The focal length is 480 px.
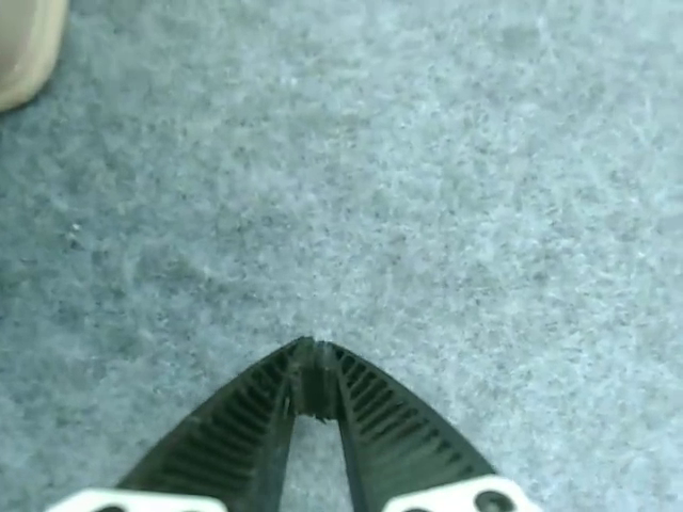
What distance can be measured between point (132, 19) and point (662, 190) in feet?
0.527

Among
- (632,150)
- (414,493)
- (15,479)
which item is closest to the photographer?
(414,493)

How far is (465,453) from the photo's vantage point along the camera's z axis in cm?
8.6

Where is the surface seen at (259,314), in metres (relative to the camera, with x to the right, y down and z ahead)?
(-0.025, 0.016, 0.132)

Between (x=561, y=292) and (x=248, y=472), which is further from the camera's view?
(x=561, y=292)

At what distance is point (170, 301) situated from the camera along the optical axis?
0.423 feet

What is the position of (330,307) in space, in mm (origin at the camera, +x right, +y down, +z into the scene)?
(-6, 14, 134)

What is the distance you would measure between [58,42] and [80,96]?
1.4 cm

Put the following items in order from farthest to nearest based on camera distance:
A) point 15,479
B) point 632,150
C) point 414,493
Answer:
point 632,150
point 15,479
point 414,493

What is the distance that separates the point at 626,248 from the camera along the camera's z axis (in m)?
0.146

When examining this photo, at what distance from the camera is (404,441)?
8.8 cm

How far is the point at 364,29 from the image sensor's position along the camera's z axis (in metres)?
0.137

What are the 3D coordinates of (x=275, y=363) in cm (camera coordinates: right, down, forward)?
(-1.8, 2.5, 11.1)

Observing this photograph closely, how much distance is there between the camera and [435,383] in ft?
0.450

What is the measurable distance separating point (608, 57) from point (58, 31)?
155 millimetres

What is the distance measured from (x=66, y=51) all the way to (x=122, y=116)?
0.022 m

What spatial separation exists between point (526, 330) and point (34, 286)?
0.442 ft

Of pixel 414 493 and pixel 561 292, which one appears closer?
pixel 414 493

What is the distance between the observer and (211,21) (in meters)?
0.132

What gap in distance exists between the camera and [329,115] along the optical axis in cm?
13.6

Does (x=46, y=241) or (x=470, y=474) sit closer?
(x=470, y=474)

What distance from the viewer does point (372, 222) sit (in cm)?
13.6

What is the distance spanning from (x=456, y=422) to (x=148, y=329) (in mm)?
89
